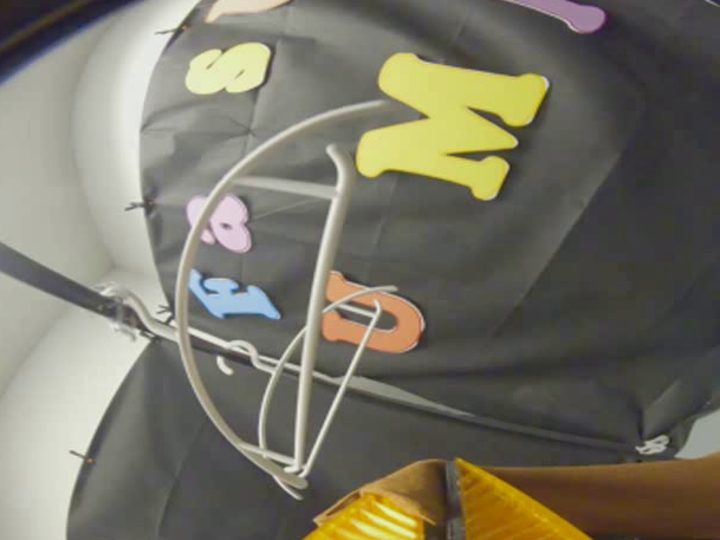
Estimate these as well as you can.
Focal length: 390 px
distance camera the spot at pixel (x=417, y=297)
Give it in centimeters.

It's roughly 108.4 cm from the lens.

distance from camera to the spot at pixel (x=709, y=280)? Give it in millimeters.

752 mm or so.

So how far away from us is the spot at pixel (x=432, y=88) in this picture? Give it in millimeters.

I'd say 630 mm.

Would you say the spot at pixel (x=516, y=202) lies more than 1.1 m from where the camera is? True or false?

False.

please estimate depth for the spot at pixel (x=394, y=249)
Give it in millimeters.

972 mm from the camera.

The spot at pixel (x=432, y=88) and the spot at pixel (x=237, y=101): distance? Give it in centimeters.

I'd say 42.6 cm.

